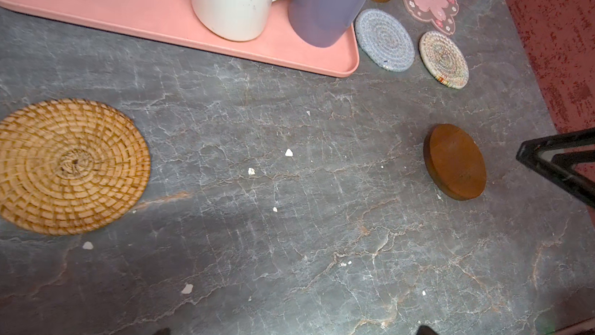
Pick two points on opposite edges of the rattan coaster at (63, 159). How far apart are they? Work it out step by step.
True size ≈ 10.6 cm
Edges: (56, 100), (71, 234)
Size in the image = √((71 − 56)² + (234 − 100)²) = 135 px
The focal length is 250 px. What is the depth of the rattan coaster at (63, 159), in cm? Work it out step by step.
Distance = focal length × true size / size in the image = 250 × 10.6 / 135 = 19.6 cm
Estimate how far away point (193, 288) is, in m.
0.206
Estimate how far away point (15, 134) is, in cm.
18.7
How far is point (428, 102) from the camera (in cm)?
38.5
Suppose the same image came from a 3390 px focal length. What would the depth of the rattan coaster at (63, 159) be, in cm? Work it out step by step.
Distance = focal length × true size / size in the image = 3390 × 10.6 / 135 = 266.2 cm
